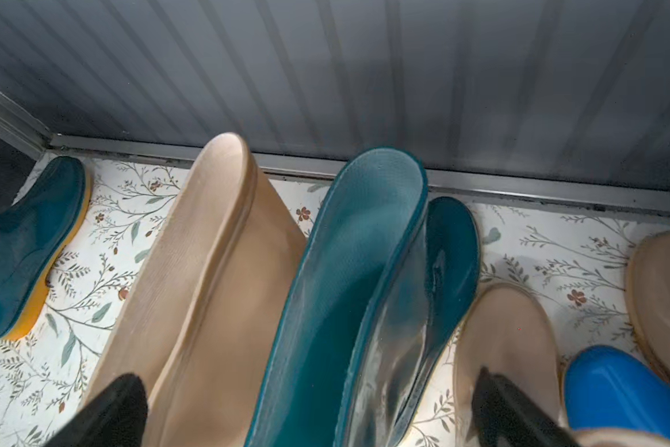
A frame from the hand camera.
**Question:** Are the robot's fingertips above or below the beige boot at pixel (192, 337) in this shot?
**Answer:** below

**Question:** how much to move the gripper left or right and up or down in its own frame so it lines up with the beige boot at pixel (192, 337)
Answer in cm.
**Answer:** left: 5.9cm, down: 5.7cm

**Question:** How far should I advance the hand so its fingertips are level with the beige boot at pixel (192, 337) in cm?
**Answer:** 6.8cm

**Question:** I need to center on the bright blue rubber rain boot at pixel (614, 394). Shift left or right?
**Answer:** right

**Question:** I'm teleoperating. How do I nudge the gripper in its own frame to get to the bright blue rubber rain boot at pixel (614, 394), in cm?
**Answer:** right: 23.1cm, down: 18.7cm, forward: 13.7cm

